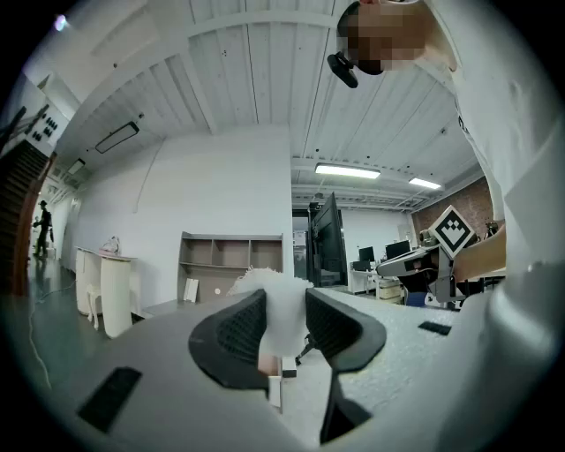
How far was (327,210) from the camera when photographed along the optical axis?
1291mm

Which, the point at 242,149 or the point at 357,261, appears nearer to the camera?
the point at 242,149

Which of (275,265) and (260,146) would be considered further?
(260,146)

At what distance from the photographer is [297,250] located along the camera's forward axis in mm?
3771

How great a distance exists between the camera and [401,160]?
2.13 meters

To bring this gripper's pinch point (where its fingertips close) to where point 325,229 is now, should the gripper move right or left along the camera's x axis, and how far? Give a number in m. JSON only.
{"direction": "right", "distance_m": 0.424}

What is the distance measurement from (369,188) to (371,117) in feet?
6.82

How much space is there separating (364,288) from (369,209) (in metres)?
2.65

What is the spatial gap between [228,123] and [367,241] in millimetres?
4691

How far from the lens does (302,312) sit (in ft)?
0.34

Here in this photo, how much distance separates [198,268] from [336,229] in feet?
4.21

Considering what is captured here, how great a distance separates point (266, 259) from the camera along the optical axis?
112.0 cm

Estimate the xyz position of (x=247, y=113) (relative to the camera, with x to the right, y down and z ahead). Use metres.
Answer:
(-0.494, -1.513, 1.460)

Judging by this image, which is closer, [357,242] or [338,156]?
[338,156]

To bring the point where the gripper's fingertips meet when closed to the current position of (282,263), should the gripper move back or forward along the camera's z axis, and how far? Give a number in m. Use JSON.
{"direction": "forward", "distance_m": 0.877}

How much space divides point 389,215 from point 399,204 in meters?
0.58

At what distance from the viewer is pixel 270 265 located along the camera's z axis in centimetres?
110.8

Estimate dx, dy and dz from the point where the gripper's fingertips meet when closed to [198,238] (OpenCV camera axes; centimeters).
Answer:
(-73.3, 6.2, 90.0)

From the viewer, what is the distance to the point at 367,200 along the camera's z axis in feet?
12.65

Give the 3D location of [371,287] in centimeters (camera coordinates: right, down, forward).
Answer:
(269.5, 193.3, 349.2)

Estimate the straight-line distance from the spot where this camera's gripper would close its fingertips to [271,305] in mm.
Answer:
25

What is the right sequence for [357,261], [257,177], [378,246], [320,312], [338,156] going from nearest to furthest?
1. [320,312]
2. [257,177]
3. [338,156]
4. [357,261]
5. [378,246]

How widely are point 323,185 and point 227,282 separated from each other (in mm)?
2819

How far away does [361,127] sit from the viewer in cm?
161.3

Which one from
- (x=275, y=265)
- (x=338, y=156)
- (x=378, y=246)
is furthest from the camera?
(x=378, y=246)

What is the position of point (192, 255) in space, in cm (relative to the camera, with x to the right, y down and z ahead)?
(-84.9, 28.4, 108.6)

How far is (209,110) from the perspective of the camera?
1.17 meters
